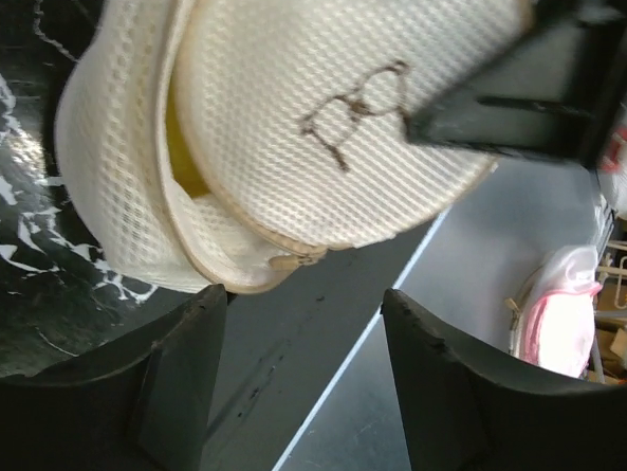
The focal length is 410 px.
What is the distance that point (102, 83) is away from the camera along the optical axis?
0.149m

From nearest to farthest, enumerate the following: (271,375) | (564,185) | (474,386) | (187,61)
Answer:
(474,386) → (187,61) → (271,375) → (564,185)

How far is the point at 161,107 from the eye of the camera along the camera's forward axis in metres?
0.151

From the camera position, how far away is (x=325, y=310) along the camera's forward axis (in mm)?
321

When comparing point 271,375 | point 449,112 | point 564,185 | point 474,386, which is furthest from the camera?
point 564,185

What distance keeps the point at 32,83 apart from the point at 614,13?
24.9 centimetres

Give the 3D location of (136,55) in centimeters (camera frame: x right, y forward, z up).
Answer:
(-6.3, 14.7, 6.4)

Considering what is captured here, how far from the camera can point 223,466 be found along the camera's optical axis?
27.4 cm

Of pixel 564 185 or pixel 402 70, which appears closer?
pixel 402 70

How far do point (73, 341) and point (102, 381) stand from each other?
0.176 metres

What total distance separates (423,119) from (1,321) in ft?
0.712

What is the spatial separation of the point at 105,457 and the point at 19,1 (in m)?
0.210

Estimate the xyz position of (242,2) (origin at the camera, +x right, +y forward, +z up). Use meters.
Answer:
(-0.027, 0.160, 0.090)

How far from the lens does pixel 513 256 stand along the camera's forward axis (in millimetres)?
538

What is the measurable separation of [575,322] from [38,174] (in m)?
0.618

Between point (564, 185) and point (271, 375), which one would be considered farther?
point (564, 185)

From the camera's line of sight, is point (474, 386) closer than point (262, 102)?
Yes

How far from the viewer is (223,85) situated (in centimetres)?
17.2

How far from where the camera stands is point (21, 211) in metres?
0.191

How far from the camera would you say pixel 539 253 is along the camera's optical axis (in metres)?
0.594

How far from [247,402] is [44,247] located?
0.162 meters

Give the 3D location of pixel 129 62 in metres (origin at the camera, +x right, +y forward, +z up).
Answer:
(-0.066, 0.147, 0.062)

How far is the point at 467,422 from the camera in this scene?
0.232 ft
